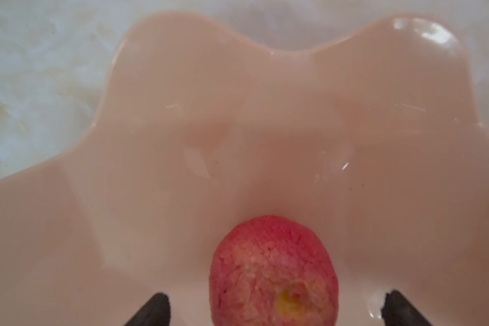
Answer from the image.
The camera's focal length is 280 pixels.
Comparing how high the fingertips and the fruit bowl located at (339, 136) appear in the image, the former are lower.
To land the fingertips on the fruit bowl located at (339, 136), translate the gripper 3.2 cm to the right, 3.4 cm up and 5.6 cm forward.
